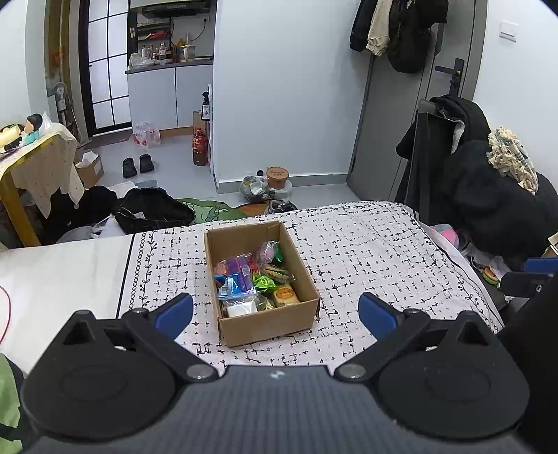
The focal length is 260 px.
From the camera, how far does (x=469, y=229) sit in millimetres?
566

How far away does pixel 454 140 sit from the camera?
0.631 metres

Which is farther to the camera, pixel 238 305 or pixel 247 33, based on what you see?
pixel 247 33

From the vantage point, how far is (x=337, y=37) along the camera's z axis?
1.159 m

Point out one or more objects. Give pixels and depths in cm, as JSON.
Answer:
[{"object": "open cardboard box", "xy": [268, 324], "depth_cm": 37.8}, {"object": "green packet", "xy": [263, 282], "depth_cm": 45.5}, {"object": "jar", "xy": [277, 176], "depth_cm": 151.1}, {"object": "blue packet", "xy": [228, 285], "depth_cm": 43.8}]

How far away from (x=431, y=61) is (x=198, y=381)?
1.417 m

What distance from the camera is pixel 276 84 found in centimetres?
130.0

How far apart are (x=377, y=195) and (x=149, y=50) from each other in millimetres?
2552

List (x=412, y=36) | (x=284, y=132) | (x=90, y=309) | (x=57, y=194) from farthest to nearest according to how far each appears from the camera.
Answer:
1. (x=284, y=132)
2. (x=57, y=194)
3. (x=412, y=36)
4. (x=90, y=309)

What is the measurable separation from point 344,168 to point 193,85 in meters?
1.635

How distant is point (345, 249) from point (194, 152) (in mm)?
1567

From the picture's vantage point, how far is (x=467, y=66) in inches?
27.36

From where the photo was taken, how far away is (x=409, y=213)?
0.716 m

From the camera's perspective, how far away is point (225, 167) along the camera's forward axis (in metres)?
1.569

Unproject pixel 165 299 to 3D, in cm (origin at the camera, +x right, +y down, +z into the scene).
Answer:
(-21.5, 12.9, 45.8)

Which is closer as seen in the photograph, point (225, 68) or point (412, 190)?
point (412, 190)

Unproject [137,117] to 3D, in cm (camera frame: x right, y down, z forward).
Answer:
(-139.7, -115.4, 213.7)

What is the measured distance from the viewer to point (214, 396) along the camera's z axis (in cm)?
4.9
